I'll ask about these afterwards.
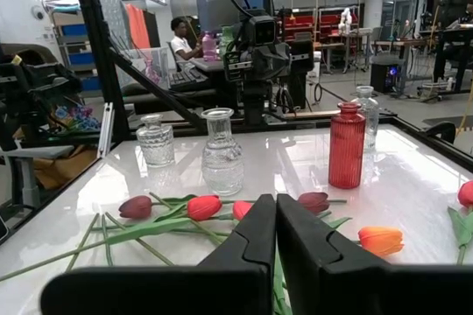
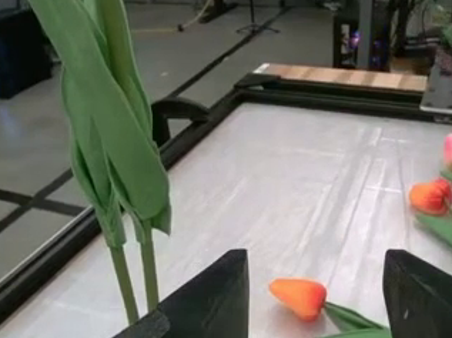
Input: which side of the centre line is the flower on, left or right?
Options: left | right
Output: right
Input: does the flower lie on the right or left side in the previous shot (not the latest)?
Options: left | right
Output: right
